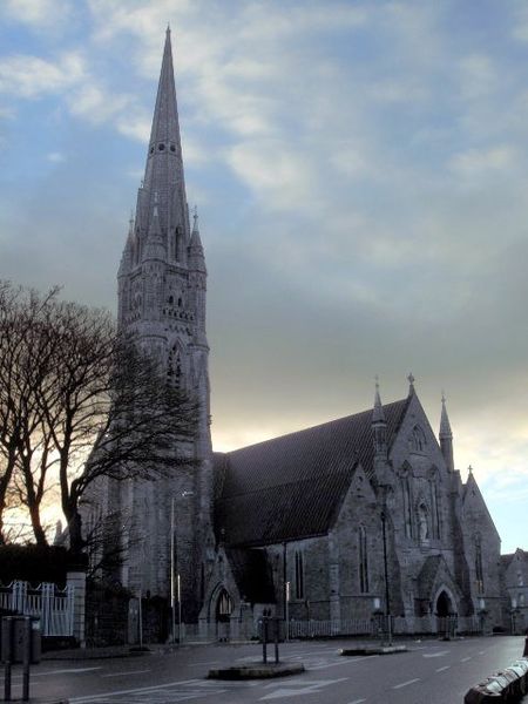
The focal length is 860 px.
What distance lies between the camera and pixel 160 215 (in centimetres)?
7331

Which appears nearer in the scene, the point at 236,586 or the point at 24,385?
the point at 24,385

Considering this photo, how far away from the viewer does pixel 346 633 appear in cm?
5119

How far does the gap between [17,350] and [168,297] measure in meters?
37.1

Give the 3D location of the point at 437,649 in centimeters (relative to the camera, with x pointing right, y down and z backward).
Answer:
(599, 1029, -2980)

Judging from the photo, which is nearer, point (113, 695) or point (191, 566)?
point (113, 695)

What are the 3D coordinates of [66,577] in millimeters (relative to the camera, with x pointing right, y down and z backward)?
(-6899, 7881, -30047)

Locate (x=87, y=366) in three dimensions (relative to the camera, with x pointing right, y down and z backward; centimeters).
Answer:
(-700, 58, -3412)

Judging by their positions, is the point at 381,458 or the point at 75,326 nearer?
the point at 75,326

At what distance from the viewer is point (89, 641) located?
32.6 m

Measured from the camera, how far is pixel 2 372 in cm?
3266

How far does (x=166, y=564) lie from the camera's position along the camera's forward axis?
6119 cm

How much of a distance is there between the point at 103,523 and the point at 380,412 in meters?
21.5

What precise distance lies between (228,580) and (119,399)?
2465 centimetres

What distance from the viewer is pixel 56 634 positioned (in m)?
28.4

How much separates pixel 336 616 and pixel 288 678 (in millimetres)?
36284

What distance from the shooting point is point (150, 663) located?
22.7 m

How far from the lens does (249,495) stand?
2552 inches

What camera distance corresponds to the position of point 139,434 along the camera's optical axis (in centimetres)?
4262

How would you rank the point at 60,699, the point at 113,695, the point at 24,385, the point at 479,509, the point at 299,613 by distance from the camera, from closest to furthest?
the point at 60,699 → the point at 113,695 → the point at 24,385 → the point at 299,613 → the point at 479,509

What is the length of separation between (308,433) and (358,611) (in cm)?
1710

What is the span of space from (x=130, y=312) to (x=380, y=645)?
43.4 m

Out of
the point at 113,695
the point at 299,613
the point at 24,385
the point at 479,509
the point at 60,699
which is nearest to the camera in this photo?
the point at 60,699
